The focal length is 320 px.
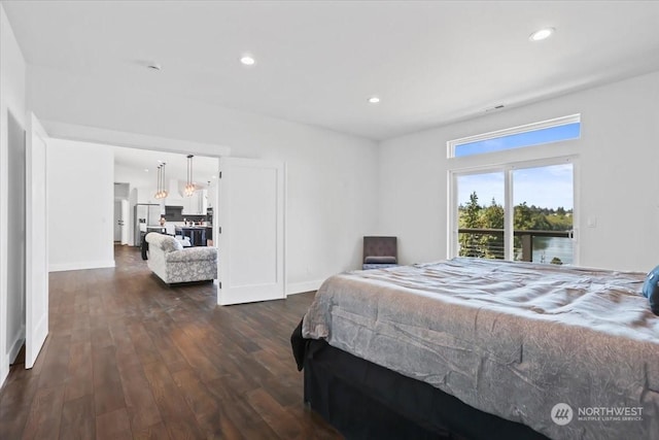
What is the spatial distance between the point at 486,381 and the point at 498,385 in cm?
4

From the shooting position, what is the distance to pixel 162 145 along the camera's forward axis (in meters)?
3.91

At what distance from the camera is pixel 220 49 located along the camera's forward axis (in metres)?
2.88

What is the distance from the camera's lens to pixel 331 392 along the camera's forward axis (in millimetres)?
1837

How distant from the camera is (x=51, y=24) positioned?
8.23 ft

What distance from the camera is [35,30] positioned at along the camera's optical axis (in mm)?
2580

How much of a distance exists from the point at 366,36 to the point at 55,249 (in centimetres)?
824

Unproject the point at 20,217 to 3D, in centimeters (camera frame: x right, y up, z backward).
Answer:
(-285, 2, -296)

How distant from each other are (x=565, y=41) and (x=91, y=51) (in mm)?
4131

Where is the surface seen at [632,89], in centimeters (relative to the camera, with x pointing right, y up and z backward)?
(318, 137, -338)

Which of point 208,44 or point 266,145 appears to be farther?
point 266,145

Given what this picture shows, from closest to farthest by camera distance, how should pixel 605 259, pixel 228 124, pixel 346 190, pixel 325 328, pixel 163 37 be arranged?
pixel 325 328, pixel 163 37, pixel 605 259, pixel 228 124, pixel 346 190

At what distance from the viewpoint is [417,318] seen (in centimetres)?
147

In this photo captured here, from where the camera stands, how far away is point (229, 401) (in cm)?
207

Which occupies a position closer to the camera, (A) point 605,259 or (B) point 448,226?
(A) point 605,259

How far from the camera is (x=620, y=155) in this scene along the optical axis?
11.4 ft

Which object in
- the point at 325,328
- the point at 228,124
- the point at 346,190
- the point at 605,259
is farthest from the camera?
the point at 346,190

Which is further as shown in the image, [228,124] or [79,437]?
[228,124]

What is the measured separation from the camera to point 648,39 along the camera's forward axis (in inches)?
105

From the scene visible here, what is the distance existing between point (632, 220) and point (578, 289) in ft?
8.22

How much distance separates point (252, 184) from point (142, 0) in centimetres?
256

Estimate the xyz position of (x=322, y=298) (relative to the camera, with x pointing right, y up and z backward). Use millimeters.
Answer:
(-41, -482, -1985)

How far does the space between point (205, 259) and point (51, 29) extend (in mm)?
3805
